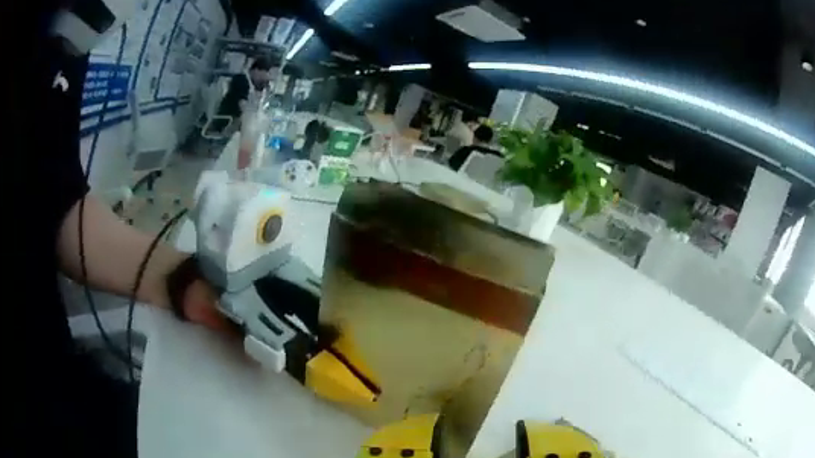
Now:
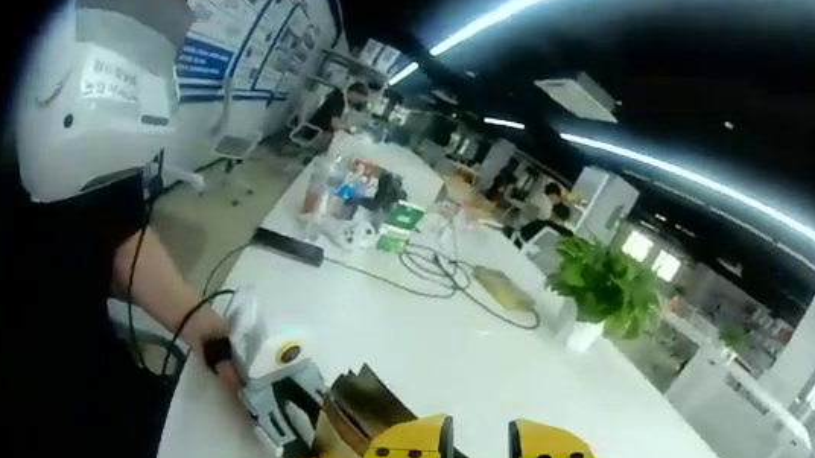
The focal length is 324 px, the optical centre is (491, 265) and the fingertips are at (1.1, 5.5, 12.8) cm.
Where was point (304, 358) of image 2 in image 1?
[286, 242]
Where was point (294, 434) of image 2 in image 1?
[293, 330]
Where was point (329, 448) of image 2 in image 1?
[341, 329]
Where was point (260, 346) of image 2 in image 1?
[235, 223]
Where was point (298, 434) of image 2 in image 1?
[299, 329]
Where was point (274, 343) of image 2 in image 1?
[251, 211]
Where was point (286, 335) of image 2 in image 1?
[264, 199]
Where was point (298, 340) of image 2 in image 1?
[278, 207]
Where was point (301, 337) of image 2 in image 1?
[281, 203]
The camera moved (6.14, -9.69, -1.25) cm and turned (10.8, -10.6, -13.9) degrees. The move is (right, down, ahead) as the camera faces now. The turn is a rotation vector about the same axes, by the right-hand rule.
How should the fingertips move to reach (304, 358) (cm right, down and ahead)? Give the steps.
In image 1: (286, 242)
Lens distortion: too large to triangulate
Depth by eye ≈ 26.4 cm
Right of the camera ≈ -17.9 cm
Down from the camera ≈ 8.9 cm
From the fingertips = (right, down, depth) − fingertips = (-17.9, 8.9, 26.4) − (1.1, 5.5, 12.8) = (-19.0, 3.4, 13.6) cm
Would the fingertips close on that exact spot? no
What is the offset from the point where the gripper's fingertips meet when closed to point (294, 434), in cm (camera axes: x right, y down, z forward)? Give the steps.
In image 1: (293, 330)
Lens distortion: too large to triangulate
Depth by eye ≈ 21.7 cm
Right of the camera ≈ -17.4 cm
Down from the camera ≈ 14.9 cm
From the fingertips = (right, down, depth) − fingertips = (-17.4, 14.9, 21.7) − (1.1, 5.5, 12.8) = (-18.5, 9.4, 8.9) cm
Would the fingertips close on that exact spot? no
